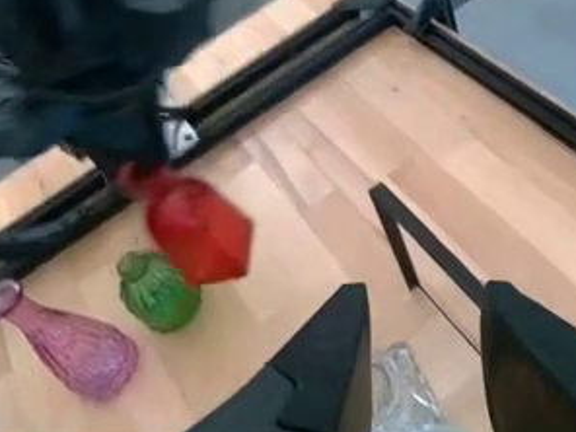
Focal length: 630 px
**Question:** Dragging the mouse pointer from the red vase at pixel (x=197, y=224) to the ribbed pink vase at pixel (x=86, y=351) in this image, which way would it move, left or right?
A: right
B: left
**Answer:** B

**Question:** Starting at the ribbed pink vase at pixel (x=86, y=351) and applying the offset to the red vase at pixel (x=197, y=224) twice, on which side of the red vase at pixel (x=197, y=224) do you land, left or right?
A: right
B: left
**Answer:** A

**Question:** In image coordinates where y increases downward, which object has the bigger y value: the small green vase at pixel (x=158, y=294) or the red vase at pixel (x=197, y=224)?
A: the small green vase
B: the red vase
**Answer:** A

